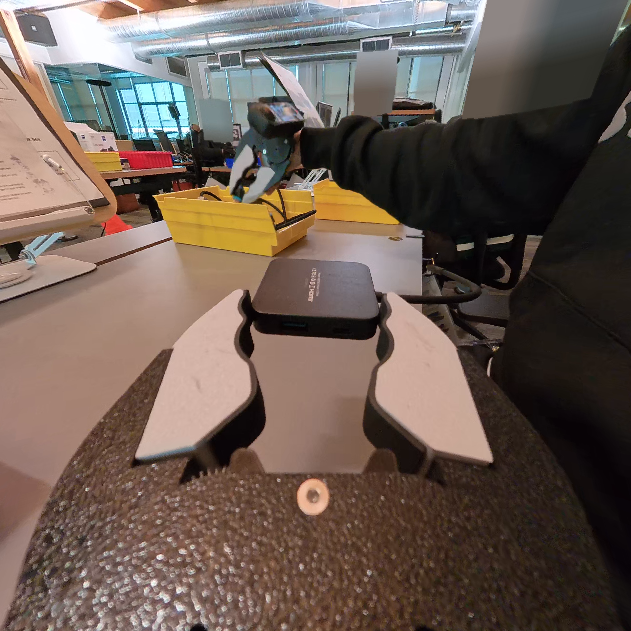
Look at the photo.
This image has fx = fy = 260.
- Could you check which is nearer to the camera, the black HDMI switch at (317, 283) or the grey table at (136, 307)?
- In the depth comparison of the black HDMI switch at (317, 283) and the grey table at (136, 307), the closer one is the black HDMI switch.
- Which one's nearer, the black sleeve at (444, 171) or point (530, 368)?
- Of the black sleeve at (444, 171) and point (530, 368), the shallower in depth is point (530, 368).
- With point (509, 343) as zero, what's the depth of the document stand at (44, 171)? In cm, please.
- Relative to point (509, 343), the document stand at (44, 171) is further back by 10.9 cm.
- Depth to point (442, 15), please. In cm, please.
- The depth at point (442, 15) is 431.2 cm.
